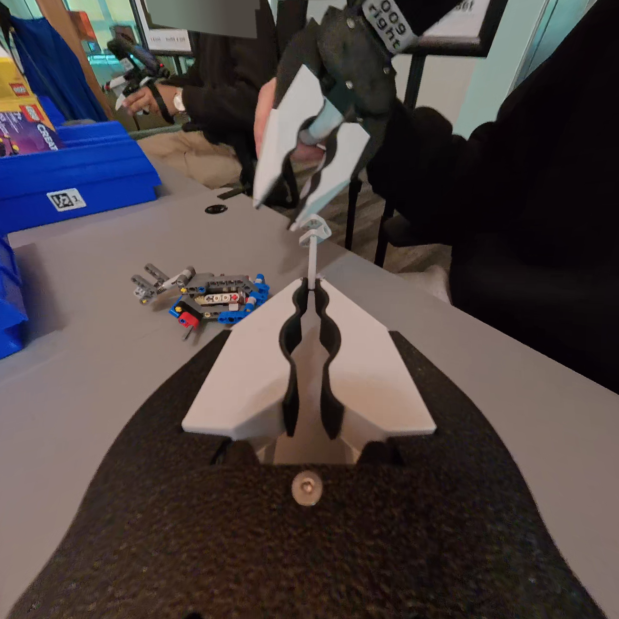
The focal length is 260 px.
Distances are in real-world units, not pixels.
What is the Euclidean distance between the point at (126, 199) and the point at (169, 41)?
roughly 100 centimetres
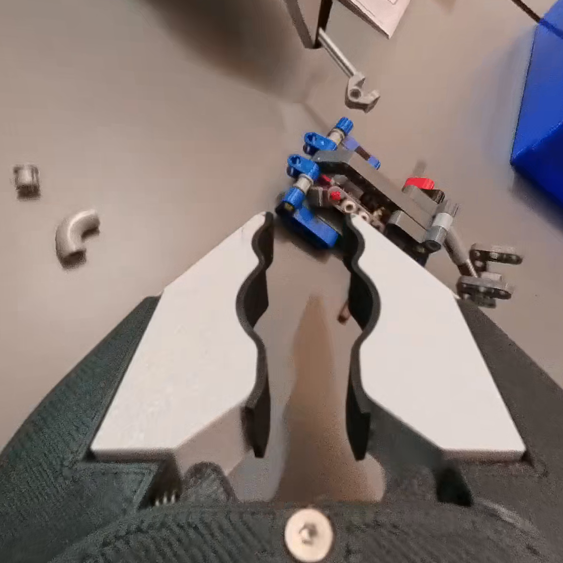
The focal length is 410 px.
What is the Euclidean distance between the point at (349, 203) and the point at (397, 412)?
roughly 12 centimetres
